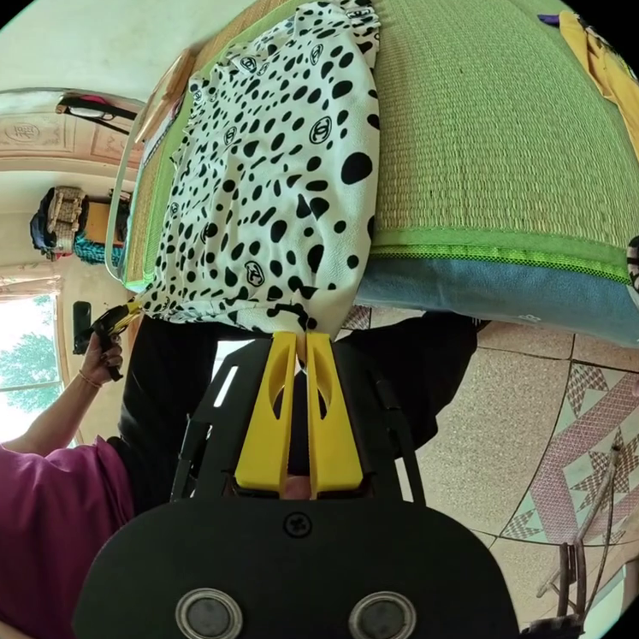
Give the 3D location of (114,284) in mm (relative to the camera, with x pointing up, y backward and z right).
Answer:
(480, -2192, -2454)

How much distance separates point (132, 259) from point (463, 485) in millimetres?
1317

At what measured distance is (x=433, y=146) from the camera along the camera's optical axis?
0.486 feet

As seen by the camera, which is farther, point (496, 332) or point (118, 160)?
point (118, 160)

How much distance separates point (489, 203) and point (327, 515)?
186 millimetres

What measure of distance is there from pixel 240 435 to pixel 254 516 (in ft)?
0.09

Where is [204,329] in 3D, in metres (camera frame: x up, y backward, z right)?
(-0.018, -0.443, -0.232)

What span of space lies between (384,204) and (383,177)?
0.03 m

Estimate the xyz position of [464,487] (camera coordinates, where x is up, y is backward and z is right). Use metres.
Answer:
(-0.475, -0.519, 0.443)

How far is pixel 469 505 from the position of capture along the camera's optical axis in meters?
0.50

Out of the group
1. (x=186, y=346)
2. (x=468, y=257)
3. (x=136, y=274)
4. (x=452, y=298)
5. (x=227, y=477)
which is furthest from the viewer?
(x=136, y=274)

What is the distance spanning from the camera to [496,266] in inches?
5.19

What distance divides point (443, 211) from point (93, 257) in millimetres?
2901

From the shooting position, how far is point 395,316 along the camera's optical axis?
0.67m

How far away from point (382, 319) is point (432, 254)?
55.0 centimetres

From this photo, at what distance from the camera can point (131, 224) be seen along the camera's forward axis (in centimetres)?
72.4

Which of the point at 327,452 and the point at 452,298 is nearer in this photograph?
the point at 327,452

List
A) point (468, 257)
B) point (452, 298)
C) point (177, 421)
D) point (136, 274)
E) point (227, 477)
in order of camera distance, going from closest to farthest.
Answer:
point (227, 477), point (468, 257), point (452, 298), point (177, 421), point (136, 274)

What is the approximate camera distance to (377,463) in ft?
0.20

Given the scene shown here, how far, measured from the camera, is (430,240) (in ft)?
0.50

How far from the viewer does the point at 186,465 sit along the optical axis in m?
0.06

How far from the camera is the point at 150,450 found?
0.30 meters

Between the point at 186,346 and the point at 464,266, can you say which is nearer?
the point at 464,266
